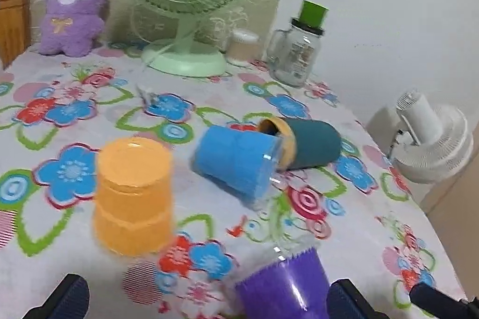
Would pushing the orange cup away from the white fan send it rightward in this image? Format: JSON
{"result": "no"}
Suppose the white fan gets towed away from the orange cup. Which side of the white fan is at the back, left or right? Format: JSON
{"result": "left"}
